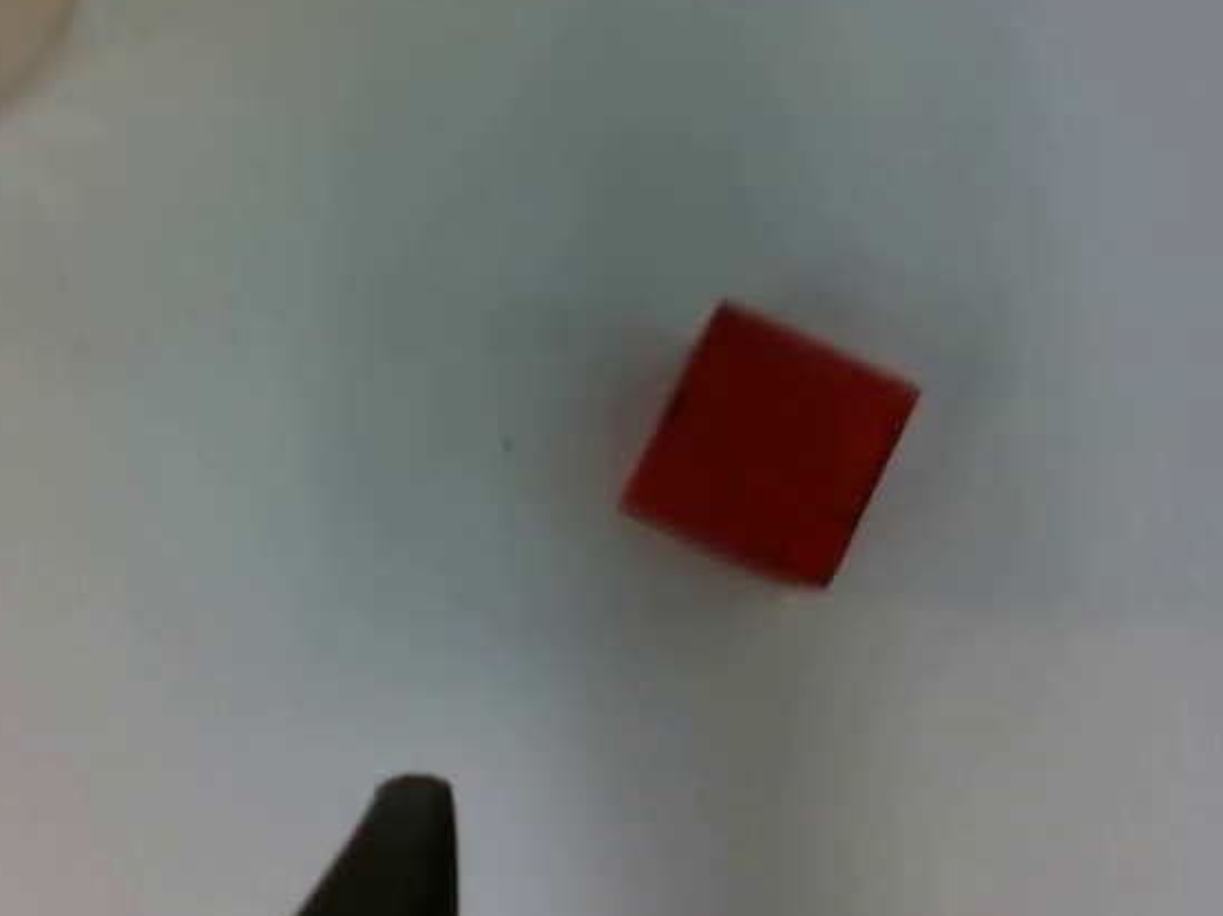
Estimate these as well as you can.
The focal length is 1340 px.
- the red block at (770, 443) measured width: 4.8 cm
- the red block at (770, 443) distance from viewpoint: 29.0 cm
